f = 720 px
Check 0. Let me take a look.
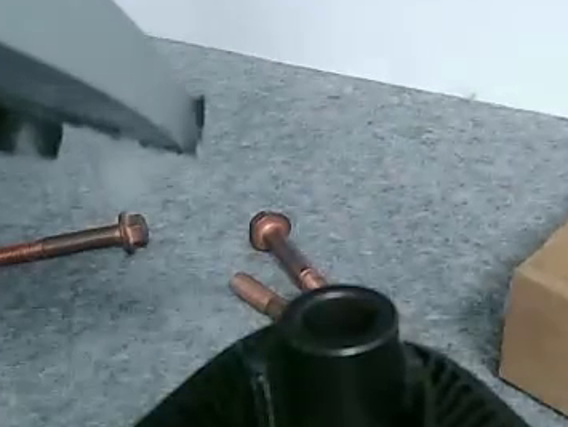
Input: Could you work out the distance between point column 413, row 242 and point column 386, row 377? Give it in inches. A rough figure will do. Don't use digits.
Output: nine inches
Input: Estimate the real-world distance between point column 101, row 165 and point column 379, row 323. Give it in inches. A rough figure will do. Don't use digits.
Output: thirteen inches
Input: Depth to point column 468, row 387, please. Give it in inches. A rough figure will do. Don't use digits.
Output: four inches
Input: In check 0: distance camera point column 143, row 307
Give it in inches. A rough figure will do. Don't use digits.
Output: thirteen inches
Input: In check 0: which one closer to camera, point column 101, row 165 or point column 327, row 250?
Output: point column 327, row 250
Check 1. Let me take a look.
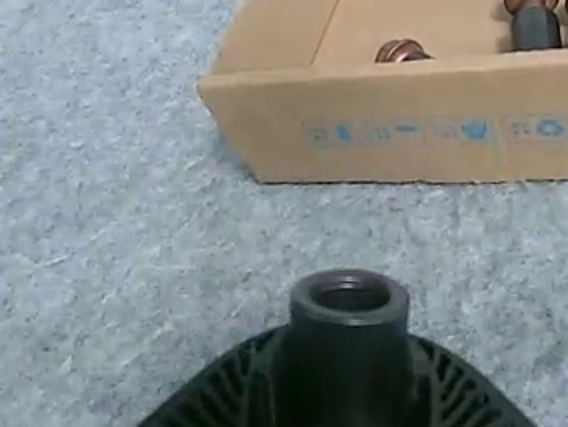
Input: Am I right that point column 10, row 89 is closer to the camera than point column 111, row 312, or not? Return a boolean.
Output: false
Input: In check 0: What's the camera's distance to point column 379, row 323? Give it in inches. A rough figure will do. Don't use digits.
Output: five inches
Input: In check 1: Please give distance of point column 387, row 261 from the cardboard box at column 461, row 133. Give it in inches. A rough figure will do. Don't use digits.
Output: two inches
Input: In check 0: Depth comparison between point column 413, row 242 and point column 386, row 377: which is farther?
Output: point column 413, row 242
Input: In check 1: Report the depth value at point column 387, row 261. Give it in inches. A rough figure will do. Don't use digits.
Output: nine inches
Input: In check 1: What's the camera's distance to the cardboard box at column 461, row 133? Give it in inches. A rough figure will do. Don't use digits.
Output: nine inches
